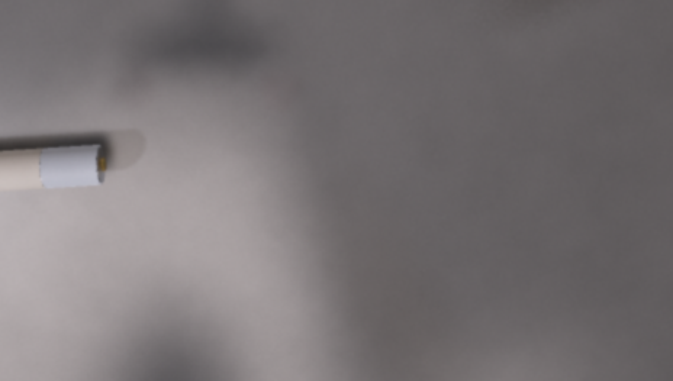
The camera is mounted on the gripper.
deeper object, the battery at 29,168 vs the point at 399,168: the point at 399,168
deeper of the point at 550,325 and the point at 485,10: the point at 550,325
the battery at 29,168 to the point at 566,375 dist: 23.4 centimetres
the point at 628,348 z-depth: 29.1 centimetres
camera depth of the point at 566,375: 29.1 centimetres
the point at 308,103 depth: 22.6 centimetres
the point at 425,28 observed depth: 22.3 centimetres
